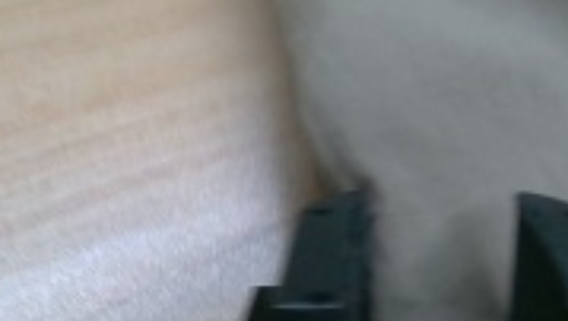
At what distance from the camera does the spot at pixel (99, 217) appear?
121 millimetres.

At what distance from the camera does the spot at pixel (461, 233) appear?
103 millimetres.

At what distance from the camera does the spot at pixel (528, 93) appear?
122 millimetres.

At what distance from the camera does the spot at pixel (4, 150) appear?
126 millimetres.

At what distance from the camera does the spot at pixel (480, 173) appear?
111 millimetres.

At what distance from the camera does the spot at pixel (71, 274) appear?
116 millimetres.

